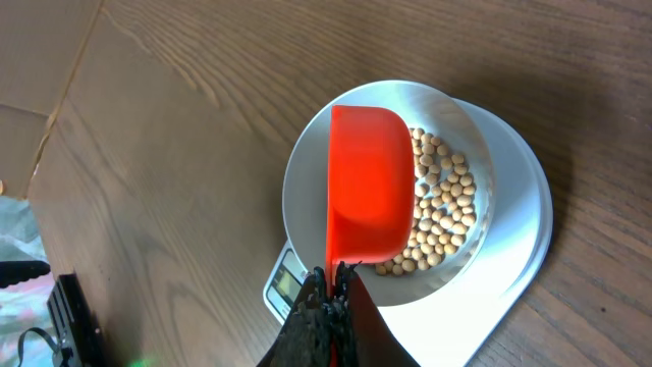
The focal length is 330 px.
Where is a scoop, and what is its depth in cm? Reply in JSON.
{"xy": [370, 146], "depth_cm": 9.9}
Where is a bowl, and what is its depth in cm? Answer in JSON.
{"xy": [426, 108], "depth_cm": 17.6}
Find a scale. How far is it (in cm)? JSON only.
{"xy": [463, 311], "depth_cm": 19.5}
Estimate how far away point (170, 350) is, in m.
0.377
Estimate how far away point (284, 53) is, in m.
0.346
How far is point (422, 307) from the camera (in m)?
0.207
